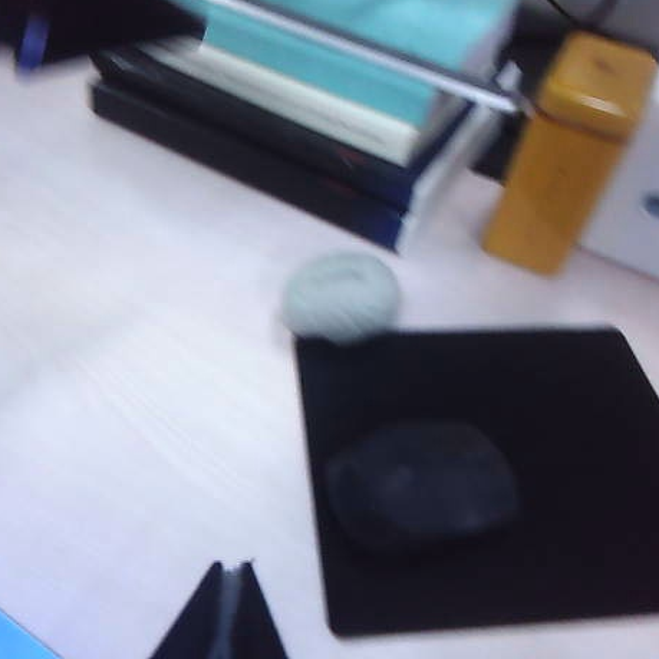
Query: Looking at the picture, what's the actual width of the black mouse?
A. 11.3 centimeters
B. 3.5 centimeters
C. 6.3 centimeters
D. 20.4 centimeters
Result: C
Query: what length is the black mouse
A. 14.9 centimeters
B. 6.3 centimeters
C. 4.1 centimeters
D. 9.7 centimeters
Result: D
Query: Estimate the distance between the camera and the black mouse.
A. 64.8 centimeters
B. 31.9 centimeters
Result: B
